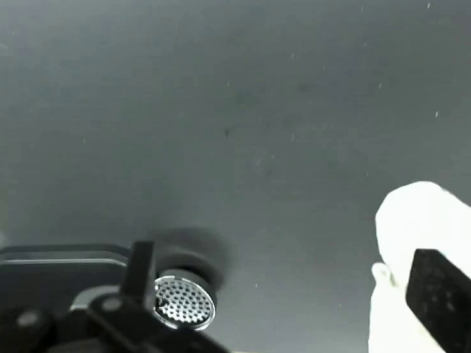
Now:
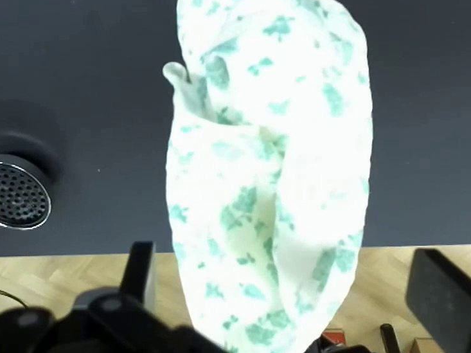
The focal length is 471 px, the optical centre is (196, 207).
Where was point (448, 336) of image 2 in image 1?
on the gripper
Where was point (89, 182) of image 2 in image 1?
[245, 293]
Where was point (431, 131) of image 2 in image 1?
out of view
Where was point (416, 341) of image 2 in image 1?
out of view
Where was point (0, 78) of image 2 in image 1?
[185, 211]
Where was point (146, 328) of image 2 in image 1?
on the gripper
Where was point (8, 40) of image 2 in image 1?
[197, 185]
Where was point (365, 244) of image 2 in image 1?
out of view
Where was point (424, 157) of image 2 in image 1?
out of view
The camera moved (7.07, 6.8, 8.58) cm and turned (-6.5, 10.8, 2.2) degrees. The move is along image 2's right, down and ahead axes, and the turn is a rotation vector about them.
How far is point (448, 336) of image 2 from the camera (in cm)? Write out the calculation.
Match in image 1: it moves with the camera, so can't triangulate
Depth ≈ 13.5 cm
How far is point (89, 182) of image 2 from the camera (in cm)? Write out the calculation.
Match in image 1: (245, 293)
Lens distortion: small
Corrected for the turn = (245, 293) rotated by (6.5, -10.8, -2.2) degrees = (158, 238)
Shift in x = 158 - 89 = 69 px
Pixels from centre = 158 - 196 = -38 px
Depth = (focal length · move right - pixels from centre · move ahead) / shift = (471 · 7.07 - (-38) · 8.58) / 69 = (3329.97 - (-326.04)) / 69 = 3656.01 / 69 = 53.0 cm
